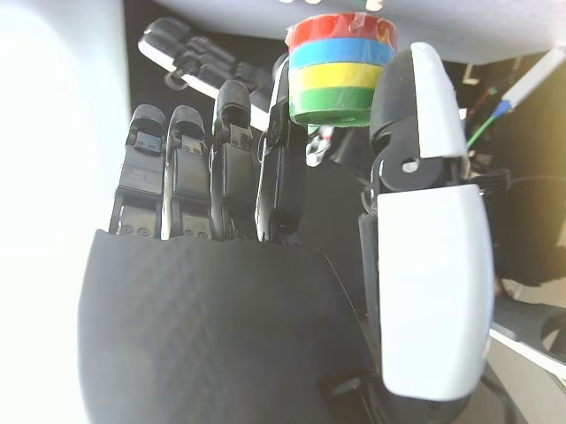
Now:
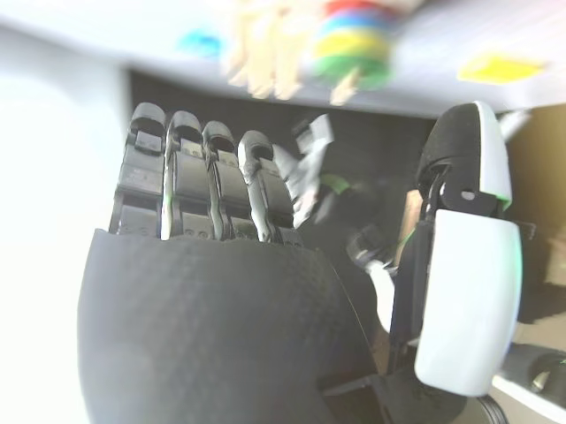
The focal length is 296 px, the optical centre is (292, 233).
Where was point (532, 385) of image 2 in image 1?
[542, 344]
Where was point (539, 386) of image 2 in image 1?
[548, 345]
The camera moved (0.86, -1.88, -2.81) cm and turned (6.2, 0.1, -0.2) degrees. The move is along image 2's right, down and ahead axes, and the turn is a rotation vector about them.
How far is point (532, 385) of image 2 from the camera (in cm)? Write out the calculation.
Match in image 1: (542, 344)
Lens distortion: too large to triangulate
Depth ≈ 43.5 cm
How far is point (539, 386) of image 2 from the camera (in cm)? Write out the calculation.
Match in image 1: (548, 345)
Lens distortion: too large to triangulate
Depth ≈ 43.2 cm
